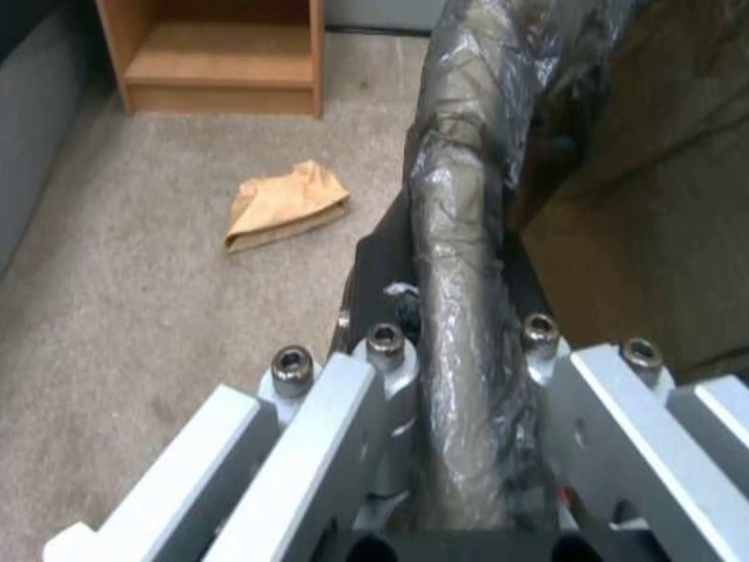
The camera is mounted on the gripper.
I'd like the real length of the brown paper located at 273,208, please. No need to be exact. 18 cm
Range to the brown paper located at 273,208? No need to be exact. 71 cm
